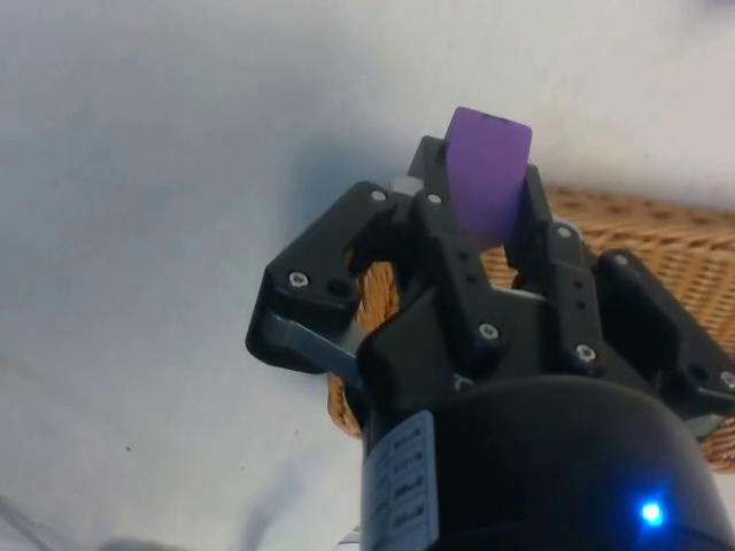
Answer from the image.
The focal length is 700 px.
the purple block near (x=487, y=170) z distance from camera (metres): 0.213
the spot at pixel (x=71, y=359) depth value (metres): 0.479
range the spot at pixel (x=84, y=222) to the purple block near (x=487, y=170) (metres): 0.279
